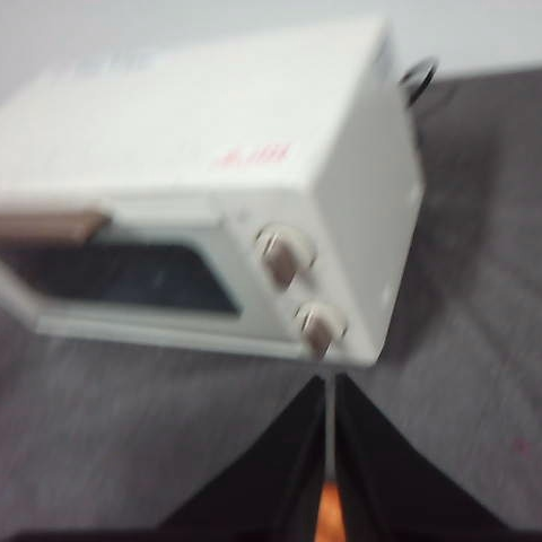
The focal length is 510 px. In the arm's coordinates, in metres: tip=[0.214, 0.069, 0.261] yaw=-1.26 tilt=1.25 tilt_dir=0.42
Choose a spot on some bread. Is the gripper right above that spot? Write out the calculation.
Bread: at (330, 514)
Where the gripper would land: below the image
Error right in the image ~ -0.065 m
Error up in the image ~ 0.067 m
Image right, in the arm's axes = (cos(yaw), sin(yaw)) = (cos(-1.26), sin(-1.26)) = (0.306, -0.952)
Image up, in the arm's axes = (-sin(yaw), cos(yaw)) = (0.952, 0.306)
Move = error right * image right + error up * image up = -0.065 * (0.306, -0.952) + 0.067 * (0.952, 0.306) = (0.044, 0.082) m
Goal = tip + move = (0.214, 0.069) + (0.044, 0.082) = (0.258, 0.151) m
Distance to move = sqrt(0.044**2 + 0.082**2) = 0.093 m
Lined up (within 0.02 m)? 0.093 >= 0.02, so no
